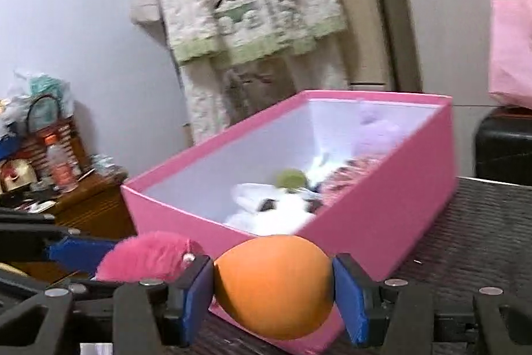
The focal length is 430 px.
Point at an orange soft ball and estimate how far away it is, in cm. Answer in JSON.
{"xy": [275, 285], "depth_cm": 12.9}
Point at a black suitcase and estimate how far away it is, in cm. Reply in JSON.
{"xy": [523, 146], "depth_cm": 85.5}
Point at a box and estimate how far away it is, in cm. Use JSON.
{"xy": [381, 217], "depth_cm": 32.4}
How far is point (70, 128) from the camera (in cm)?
134.1
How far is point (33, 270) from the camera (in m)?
1.067
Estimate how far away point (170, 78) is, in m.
1.715
